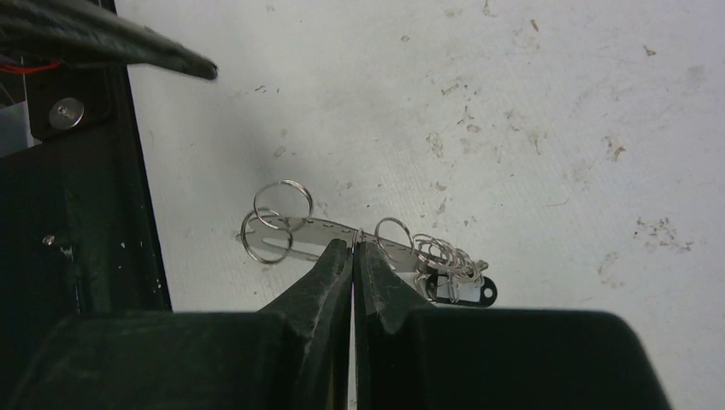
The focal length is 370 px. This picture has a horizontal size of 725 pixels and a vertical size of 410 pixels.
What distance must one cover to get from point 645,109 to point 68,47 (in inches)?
14.17

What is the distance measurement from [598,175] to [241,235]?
269mm

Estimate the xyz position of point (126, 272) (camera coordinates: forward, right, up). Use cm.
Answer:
(27.7, -17.5, -5.1)

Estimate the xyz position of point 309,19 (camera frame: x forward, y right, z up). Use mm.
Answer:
(329, -44, 165)

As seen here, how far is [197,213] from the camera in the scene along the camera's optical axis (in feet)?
0.94

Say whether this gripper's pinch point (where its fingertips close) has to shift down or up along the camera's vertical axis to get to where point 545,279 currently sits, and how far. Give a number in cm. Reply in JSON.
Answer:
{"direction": "down", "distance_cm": 3.4}

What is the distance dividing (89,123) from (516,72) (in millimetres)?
357

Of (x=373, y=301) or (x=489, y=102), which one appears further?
(x=489, y=102)

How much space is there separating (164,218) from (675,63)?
42.3 centimetres

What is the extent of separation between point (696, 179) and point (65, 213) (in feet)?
1.57

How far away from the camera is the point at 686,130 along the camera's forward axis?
0.28 meters

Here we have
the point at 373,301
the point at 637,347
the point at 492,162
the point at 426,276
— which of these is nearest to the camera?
the point at 637,347

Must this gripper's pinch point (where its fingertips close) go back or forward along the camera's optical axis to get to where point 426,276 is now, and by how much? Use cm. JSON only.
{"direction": "forward", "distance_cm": 10.1}

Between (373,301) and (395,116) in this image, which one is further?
(395,116)

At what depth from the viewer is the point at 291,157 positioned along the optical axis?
0.29 m

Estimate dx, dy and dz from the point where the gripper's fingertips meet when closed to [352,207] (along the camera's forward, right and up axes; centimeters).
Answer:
(13.0, -0.2, 1.6)

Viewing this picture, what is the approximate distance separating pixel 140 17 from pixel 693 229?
0.49 m

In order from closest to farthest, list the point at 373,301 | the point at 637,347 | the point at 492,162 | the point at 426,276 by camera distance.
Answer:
the point at 637,347, the point at 373,301, the point at 426,276, the point at 492,162

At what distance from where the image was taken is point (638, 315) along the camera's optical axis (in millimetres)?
245

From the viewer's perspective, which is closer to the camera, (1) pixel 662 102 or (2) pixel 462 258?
(2) pixel 462 258

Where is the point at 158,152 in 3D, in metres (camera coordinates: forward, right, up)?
(0.303, -0.165, 0.043)

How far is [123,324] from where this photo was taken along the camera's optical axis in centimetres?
3.4

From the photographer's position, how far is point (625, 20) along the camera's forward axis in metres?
0.31

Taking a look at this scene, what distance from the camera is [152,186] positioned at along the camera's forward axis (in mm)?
295

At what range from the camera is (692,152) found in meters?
0.27

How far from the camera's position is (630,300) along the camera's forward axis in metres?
0.25

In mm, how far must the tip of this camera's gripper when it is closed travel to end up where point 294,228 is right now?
136
